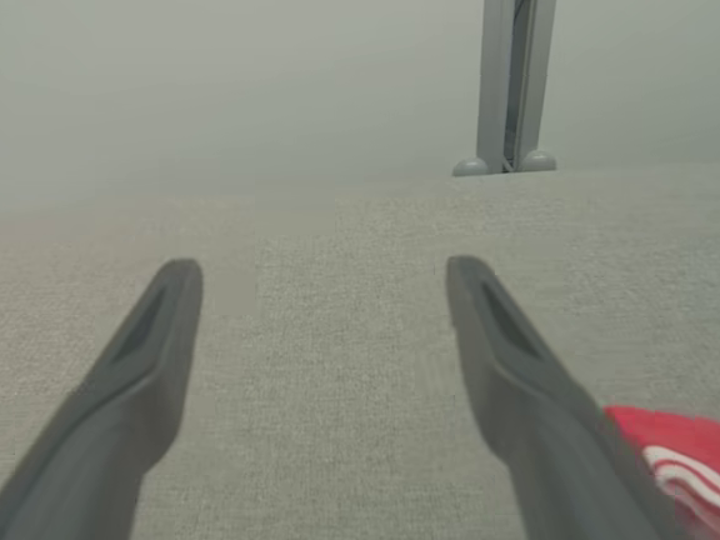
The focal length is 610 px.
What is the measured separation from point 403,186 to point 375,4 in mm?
287

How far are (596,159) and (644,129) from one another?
2.31 inches

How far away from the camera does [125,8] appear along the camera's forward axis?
0.597 metres

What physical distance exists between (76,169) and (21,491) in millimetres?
728

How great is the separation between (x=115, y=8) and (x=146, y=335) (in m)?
0.626

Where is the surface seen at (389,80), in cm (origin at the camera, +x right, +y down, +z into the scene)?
(3.1, -20.2, 64.3)

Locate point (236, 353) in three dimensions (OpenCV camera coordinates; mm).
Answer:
(-55, 37, 270)

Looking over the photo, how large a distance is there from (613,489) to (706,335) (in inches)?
8.94

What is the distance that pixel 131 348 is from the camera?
0.081 m

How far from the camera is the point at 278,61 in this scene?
630 mm

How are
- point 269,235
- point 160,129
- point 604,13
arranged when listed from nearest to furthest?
point 269,235
point 604,13
point 160,129

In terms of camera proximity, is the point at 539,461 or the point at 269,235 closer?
the point at 539,461

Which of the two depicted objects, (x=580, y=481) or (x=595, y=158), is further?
(x=595, y=158)

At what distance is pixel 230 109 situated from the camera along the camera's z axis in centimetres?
66.3

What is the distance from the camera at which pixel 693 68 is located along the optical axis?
0.638m

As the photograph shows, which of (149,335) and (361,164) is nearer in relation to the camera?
(149,335)

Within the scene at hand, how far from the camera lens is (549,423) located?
0.075 m

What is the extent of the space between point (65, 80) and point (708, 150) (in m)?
0.724

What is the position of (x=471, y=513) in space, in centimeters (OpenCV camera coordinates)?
(3.6, 7.9, 20.3)

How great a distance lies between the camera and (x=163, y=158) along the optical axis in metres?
0.697

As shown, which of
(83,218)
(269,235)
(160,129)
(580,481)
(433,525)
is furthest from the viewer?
(160,129)

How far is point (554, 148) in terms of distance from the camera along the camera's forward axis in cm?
70.0

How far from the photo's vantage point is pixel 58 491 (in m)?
0.062
